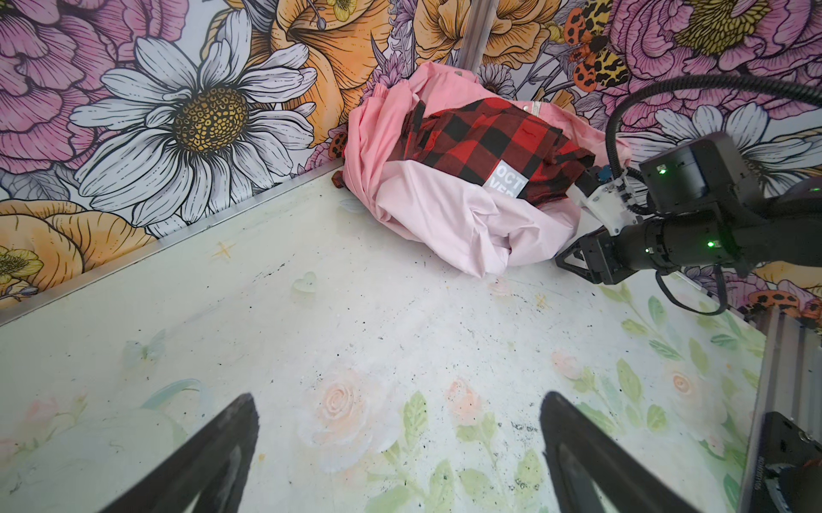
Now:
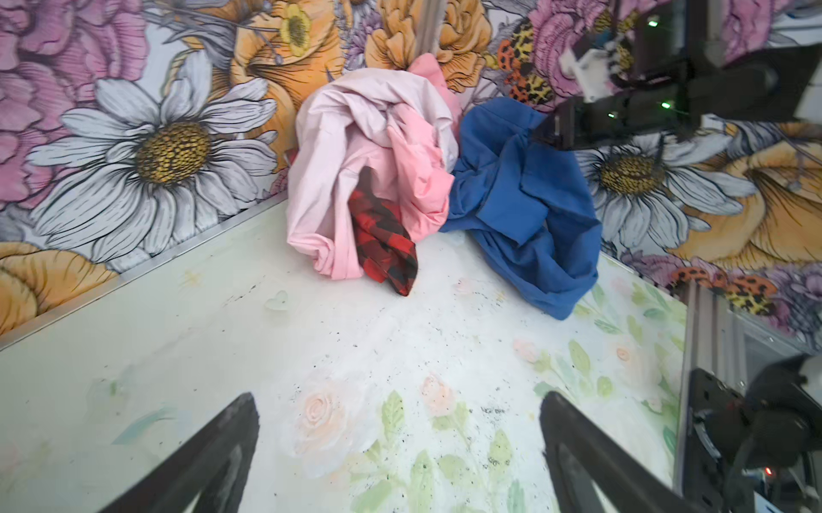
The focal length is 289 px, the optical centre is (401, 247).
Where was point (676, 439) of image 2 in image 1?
[740, 491]
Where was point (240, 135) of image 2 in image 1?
[278, 105]
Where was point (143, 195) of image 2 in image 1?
[181, 162]
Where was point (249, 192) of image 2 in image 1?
[284, 166]
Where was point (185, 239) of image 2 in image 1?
[220, 209]
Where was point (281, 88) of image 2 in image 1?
[322, 56]
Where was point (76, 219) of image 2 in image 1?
[117, 182]
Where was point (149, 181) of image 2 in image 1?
[186, 148]
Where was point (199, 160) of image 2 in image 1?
[236, 130]
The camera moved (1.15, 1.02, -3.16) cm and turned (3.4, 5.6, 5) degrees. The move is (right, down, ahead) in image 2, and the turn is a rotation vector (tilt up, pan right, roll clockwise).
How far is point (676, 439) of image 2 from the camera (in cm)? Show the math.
Match in image 1: (740, 491)
Lens distortion: small, but non-square pixels can throw off triangulation
Depth by eye ≈ 39.2 cm
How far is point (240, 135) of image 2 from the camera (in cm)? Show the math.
Match in image 1: (278, 105)
Lens distortion: small, but non-square pixels can throw off triangulation
Depth by eye ≈ 47.5 cm
